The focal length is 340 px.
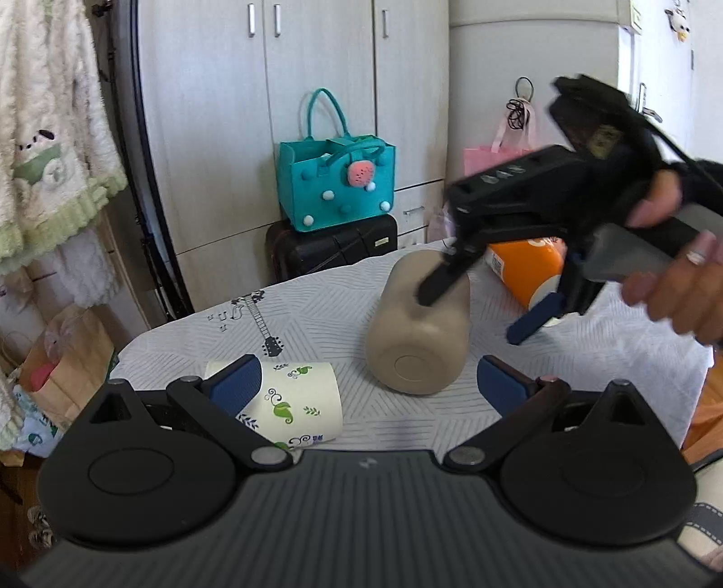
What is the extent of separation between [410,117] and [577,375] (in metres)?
1.028

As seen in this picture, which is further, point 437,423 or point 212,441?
point 437,423

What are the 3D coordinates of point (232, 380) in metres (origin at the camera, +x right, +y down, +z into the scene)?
(-0.046, 0.031, 0.112)

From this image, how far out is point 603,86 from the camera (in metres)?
0.127

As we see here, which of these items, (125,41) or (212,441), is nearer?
(212,441)

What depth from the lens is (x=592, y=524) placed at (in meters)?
0.035

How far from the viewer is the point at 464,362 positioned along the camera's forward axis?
224 mm

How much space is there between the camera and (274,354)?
284mm

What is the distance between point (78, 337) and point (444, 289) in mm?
878

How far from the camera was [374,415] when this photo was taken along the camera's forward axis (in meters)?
0.231

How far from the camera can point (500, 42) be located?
0.802m

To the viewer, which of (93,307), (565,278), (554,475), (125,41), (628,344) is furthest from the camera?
(93,307)

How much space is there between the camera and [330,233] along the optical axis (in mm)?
844

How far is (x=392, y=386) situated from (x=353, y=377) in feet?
0.118

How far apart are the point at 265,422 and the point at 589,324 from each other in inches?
12.81

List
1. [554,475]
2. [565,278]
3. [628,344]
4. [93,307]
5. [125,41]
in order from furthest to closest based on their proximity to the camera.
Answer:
[93,307]
[125,41]
[628,344]
[565,278]
[554,475]

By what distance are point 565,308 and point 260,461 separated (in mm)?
240

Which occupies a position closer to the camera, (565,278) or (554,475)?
(554,475)

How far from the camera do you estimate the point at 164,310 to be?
1118 millimetres

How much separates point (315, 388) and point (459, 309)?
4.56 inches

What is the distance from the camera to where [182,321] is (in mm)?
309

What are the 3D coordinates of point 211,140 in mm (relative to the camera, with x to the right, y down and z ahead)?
(-381, -383, 728)

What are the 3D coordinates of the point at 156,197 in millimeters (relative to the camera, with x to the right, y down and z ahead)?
(-393, -179, 538)
